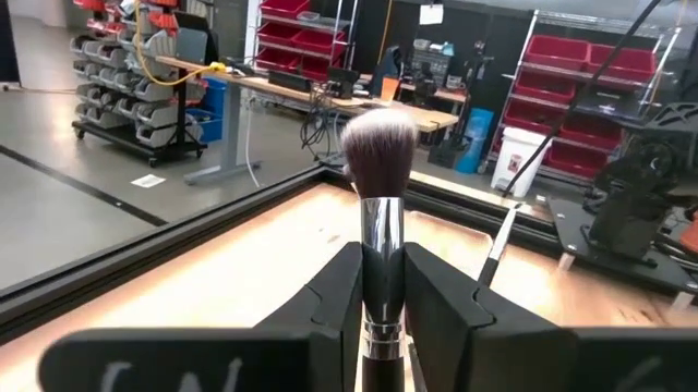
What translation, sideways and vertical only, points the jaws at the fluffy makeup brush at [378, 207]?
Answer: Left 2 mm, up 18 mm
